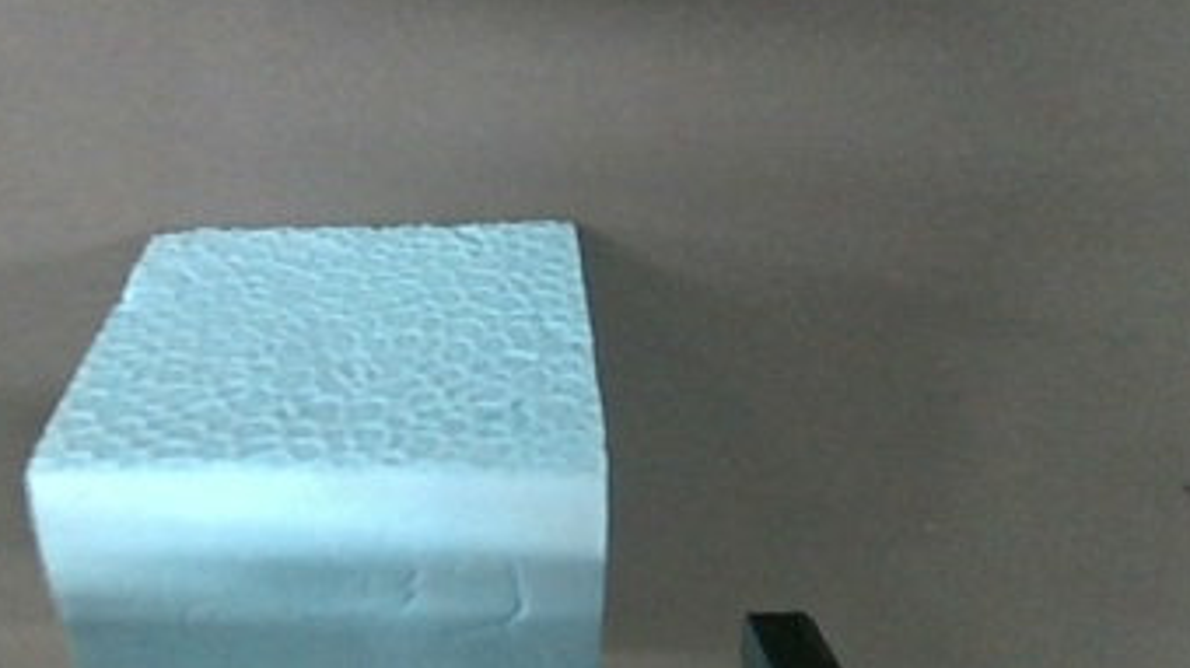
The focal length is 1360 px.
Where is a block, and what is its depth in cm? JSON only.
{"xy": [323, 459], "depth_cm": 12.7}
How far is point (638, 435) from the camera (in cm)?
19.2
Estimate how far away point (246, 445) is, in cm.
13.0
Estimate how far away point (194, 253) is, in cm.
17.6
